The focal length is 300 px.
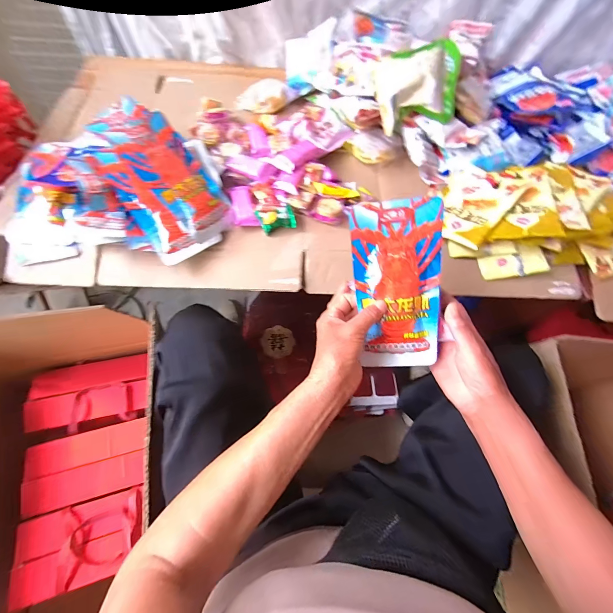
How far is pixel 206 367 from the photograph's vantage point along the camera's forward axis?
1.327ft

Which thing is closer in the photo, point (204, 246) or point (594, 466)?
point (204, 246)

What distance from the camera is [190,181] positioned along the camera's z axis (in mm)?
467

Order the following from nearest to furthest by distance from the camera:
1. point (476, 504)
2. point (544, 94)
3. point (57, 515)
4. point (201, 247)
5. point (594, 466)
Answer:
point (476, 504) → point (201, 247) → point (57, 515) → point (544, 94) → point (594, 466)

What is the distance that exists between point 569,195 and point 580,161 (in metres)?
0.159

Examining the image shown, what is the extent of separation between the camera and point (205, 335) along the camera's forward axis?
420 millimetres

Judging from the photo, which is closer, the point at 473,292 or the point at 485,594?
the point at 485,594

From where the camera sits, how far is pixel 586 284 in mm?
499

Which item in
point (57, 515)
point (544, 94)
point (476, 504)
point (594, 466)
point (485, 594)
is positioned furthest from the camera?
point (594, 466)

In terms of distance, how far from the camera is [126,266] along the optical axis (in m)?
0.484

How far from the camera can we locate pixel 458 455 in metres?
0.402

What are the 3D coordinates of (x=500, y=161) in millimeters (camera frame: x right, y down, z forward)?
(351, -263, 538)

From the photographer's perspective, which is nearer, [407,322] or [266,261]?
[407,322]

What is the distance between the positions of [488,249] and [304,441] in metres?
0.433

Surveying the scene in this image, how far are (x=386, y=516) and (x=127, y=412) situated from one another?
0.542 metres

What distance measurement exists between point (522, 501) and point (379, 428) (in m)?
0.476

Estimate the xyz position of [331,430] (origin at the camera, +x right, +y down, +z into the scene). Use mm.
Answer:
(67, 330, 794)

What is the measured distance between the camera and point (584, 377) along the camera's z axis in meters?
0.705

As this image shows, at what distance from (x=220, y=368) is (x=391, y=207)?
0.302 meters

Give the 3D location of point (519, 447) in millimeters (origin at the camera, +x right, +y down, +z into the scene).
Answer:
(223, 147, 310)

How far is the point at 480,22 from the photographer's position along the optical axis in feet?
2.009

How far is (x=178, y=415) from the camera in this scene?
38.4 cm
